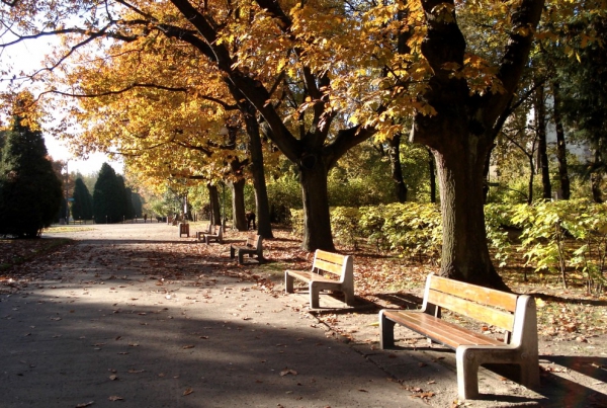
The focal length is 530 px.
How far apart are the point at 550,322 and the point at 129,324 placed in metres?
5.30

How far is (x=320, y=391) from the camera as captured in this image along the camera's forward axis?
14.4 ft

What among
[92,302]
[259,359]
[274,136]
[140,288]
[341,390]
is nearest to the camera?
[341,390]

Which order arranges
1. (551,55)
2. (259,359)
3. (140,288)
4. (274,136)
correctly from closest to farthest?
(259,359) → (140,288) → (274,136) → (551,55)

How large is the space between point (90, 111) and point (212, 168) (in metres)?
5.84

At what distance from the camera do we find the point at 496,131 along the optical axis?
862 centimetres

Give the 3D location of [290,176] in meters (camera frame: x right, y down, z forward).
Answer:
(-0.84, -1.81, 35.06)

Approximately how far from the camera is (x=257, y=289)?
9.91 meters

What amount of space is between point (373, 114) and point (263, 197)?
13163 millimetres

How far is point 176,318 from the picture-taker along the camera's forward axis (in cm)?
730

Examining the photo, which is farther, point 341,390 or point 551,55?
point 551,55

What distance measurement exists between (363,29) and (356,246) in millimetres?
8756

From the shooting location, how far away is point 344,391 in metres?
4.40

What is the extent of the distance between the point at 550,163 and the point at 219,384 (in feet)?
119

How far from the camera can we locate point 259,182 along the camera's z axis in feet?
66.9

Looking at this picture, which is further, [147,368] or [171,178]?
[171,178]

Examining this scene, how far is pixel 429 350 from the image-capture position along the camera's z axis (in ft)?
18.3

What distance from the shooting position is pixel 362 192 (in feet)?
102

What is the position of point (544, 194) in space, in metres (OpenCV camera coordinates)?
(10.82, -0.41, 23.72)

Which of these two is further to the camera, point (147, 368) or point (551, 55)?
point (551, 55)

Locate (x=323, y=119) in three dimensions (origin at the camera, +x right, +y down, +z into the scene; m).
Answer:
(0.38, -1.61, 10.16)

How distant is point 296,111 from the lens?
9383mm

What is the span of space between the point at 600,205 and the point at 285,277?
17.0ft
